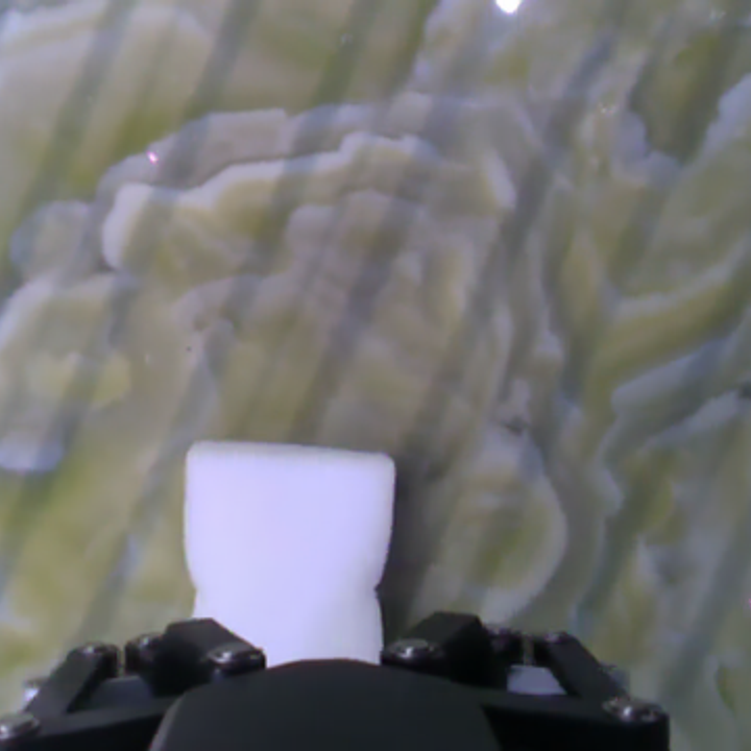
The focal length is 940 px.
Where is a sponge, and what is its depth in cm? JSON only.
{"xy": [288, 503], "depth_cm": 30.8}
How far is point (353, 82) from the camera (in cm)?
33.4
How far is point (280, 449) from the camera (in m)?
0.317
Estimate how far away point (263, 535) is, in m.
0.307
